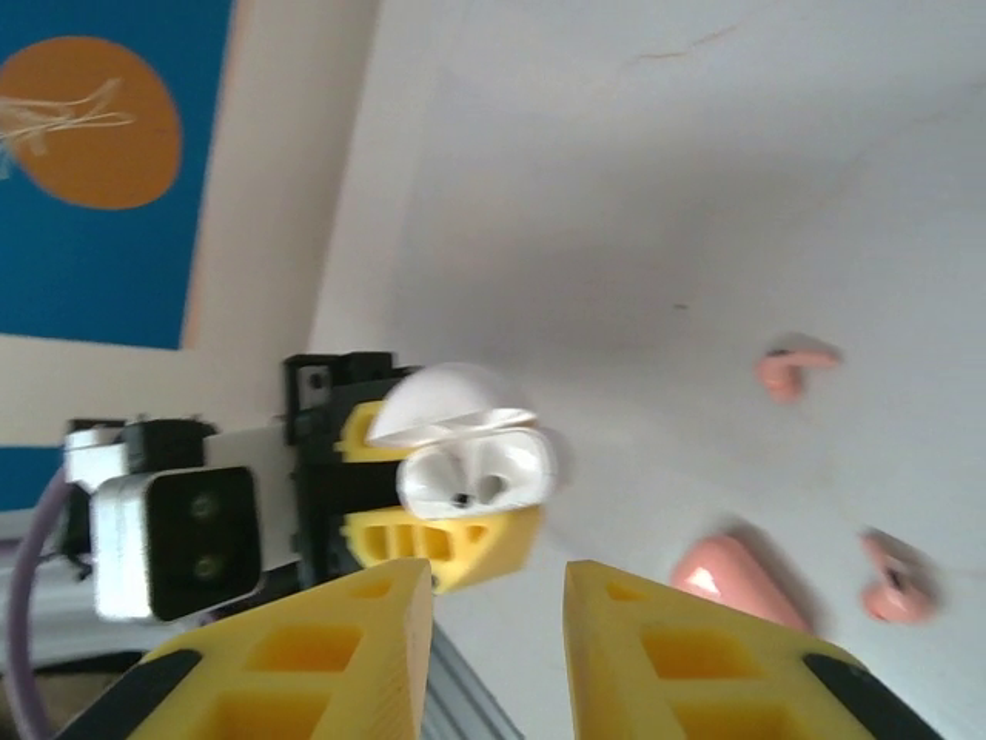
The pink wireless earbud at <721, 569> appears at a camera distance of 26.0 centimeters.
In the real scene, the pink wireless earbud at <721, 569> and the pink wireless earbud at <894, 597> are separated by 6.5 centimeters, point to point.
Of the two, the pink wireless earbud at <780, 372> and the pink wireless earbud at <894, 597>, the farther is the pink wireless earbud at <780, 372>.
